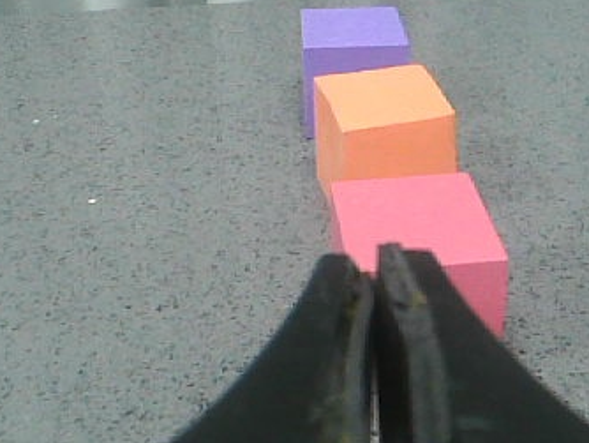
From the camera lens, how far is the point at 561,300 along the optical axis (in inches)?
15.20

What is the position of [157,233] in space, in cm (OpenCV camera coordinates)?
(-6.7, 0.5, 44.2)

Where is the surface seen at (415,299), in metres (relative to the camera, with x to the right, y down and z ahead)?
(0.014, 0.009, 0.098)

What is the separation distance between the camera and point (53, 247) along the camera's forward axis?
1.434ft

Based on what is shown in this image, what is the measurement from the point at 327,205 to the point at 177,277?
8.8 centimetres

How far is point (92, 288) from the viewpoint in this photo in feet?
1.348

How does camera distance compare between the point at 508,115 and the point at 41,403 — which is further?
the point at 508,115

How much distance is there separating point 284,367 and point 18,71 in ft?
1.838

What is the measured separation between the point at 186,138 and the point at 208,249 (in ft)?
0.366

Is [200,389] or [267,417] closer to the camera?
[267,417]

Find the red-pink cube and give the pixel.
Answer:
(420, 239)

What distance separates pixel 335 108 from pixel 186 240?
0.099 m

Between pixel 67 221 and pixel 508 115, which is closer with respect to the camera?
pixel 67 221

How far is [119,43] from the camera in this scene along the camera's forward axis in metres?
0.635

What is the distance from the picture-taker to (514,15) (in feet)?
2.141

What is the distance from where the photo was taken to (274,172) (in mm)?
484

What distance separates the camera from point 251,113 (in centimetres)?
54.0

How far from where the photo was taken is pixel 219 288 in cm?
40.6
